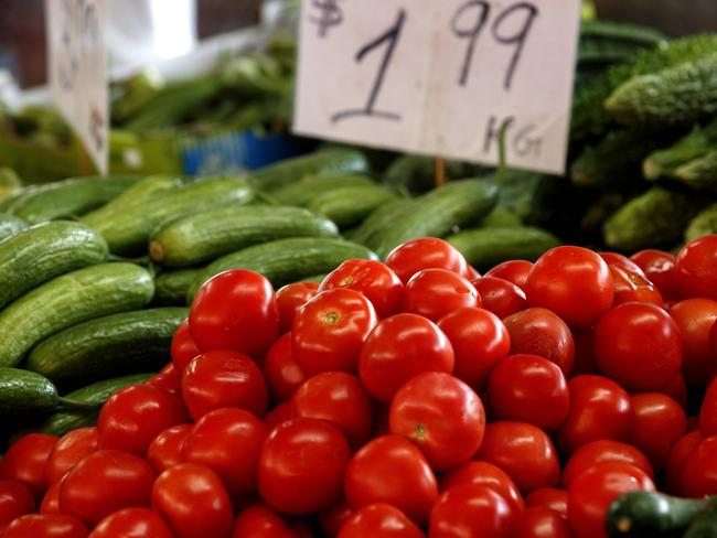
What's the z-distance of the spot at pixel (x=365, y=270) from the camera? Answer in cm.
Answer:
97.0 cm.
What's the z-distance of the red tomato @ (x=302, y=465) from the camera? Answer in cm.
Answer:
83.7 cm.
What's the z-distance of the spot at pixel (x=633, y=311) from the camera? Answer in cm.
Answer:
94.2 cm.
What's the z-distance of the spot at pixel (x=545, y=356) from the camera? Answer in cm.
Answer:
92.4 cm.
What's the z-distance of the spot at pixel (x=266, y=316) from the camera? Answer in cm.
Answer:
96.9 cm.
